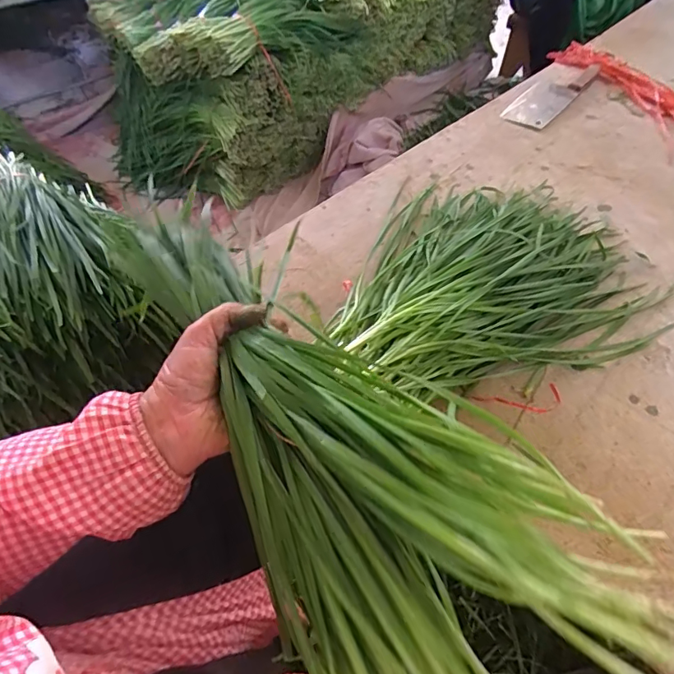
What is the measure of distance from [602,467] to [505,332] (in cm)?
15.9

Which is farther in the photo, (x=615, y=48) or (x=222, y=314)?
(x=615, y=48)

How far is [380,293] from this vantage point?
55.0 centimetres

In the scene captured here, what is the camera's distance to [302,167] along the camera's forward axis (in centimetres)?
140.8

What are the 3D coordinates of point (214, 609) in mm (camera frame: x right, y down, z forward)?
(-95, 212, 374)

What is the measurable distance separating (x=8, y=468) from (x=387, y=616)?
0.764 ft

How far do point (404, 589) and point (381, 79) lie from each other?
4.642 feet

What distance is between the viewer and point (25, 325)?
0.621 m

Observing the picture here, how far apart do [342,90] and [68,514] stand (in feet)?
4.257

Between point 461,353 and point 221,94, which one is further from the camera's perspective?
point 221,94

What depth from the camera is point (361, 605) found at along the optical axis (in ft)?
0.887

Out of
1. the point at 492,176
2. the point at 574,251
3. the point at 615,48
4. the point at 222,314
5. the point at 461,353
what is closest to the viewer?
the point at 222,314

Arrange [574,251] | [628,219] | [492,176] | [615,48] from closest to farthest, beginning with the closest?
[574,251] < [628,219] < [492,176] < [615,48]

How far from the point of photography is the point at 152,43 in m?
1.192

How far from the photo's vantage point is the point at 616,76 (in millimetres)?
954

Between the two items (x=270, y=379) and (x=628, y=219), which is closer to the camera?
(x=270, y=379)

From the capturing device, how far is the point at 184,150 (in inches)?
51.85

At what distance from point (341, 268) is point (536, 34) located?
1.273m

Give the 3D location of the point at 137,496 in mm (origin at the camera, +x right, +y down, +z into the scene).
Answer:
(-120, 95, 288)

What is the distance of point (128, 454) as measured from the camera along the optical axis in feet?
0.944

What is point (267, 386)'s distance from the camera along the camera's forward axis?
301mm

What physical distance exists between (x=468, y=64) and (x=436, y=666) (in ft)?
5.903

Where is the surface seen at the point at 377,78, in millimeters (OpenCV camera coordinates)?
(115, -731, 1357)
